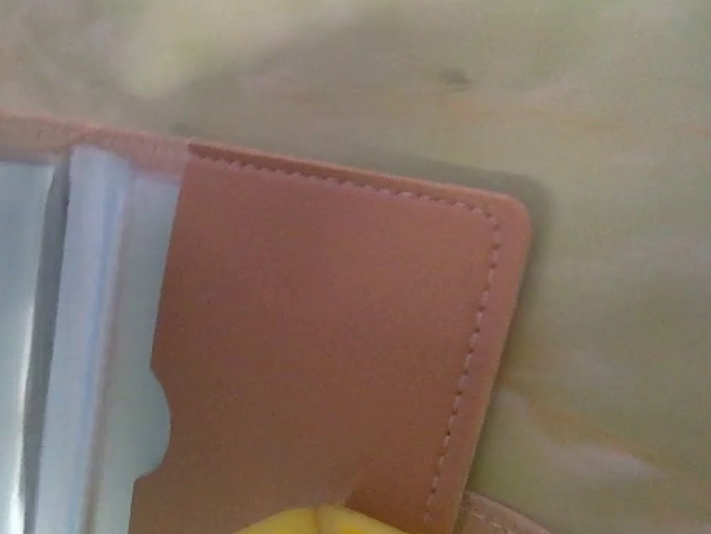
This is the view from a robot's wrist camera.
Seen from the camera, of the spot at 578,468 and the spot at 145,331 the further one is the spot at 145,331.
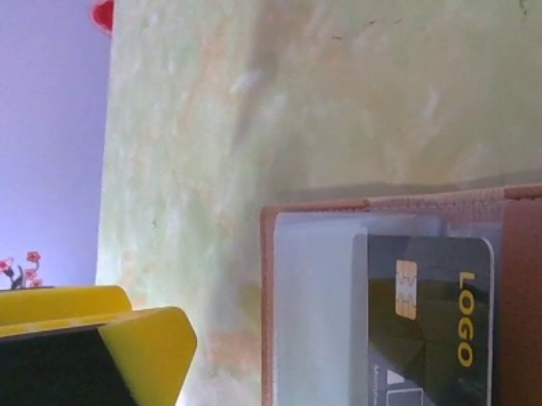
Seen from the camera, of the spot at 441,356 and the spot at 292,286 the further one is the spot at 292,286.
